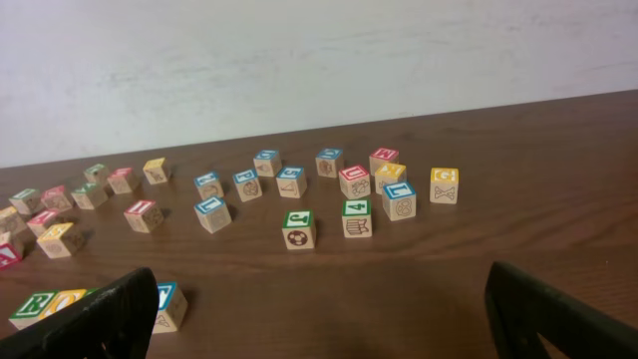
Left or right of the gripper: the block at pixel (444, 176)?
(1) right
(2) left
(1)
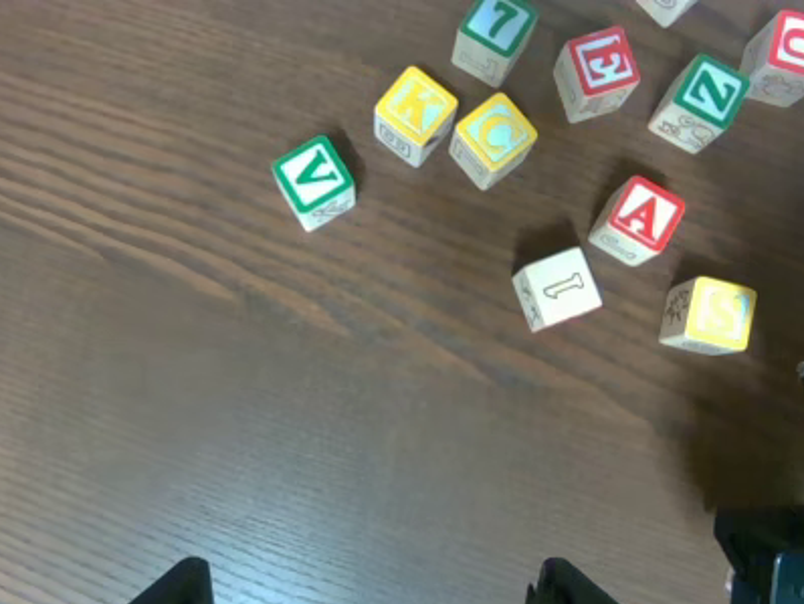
Left or right of the gripper: the block at pixel (710, 314)?
(1) right
(2) left
(1)
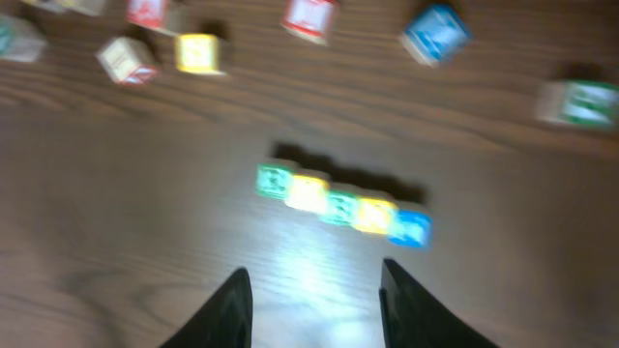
Left or right of the gripper: the block at pixel (437, 34)?
(1) right
(2) left
(1)
